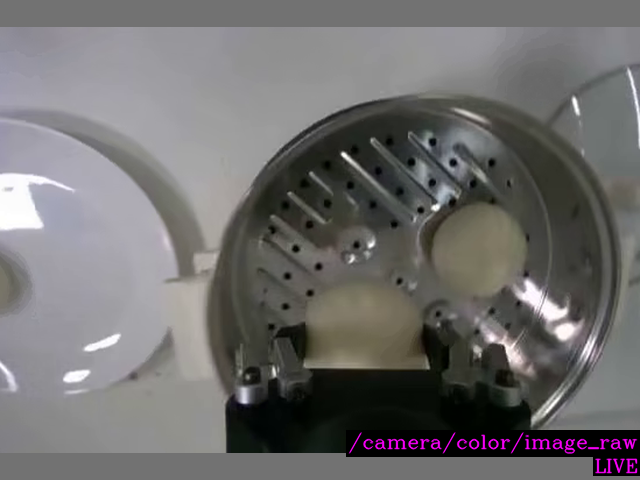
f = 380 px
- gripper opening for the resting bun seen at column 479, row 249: 73 millimetres.
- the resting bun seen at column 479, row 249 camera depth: 292 millimetres.
